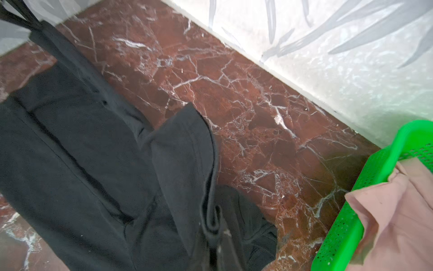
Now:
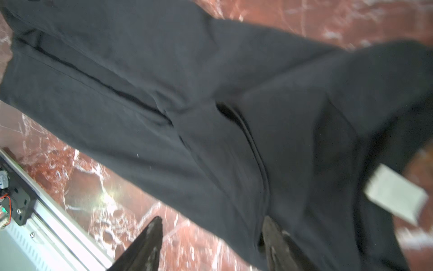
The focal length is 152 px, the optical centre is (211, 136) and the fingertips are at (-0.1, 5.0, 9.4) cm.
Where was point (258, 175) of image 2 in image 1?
out of view
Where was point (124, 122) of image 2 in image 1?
[82, 203]
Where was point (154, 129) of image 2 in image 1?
[106, 218]
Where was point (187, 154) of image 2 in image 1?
[125, 245]
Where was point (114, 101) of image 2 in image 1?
[82, 183]
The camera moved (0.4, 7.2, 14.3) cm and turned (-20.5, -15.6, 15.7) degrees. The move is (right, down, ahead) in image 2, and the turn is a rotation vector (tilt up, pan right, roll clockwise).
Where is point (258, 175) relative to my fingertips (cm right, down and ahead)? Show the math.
Same point in image 1: out of view, so can't triangulate
Depth by eye ≈ 17.5 cm
Right of the camera ≈ 5.4 cm
Down from the camera ≈ 4.2 cm
From the fingertips = (right, down, depth) - fingertips = (5.4, 4.2, 17.5) - (-0.1, 5.0, 9.4) = (5.5, -0.8, 8.1) cm
Would the fingertips close on that exact spot? no
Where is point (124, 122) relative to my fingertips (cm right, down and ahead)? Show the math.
Same point in image 1: (82, 203)
Lens distortion: small, but non-square pixels can throw off triangulation
Depth by eye ≈ 23.6 cm
Right of the camera ≈ -13.5 cm
Down from the camera ≈ -2.0 cm
From the fingertips = (right, down, depth) - fingertips = (-13.5, -2.0, 23.6) - (-0.1, 5.0, 9.4) = (-13.4, -7.0, 14.2) cm
Would the fingertips close on that exact spot? no
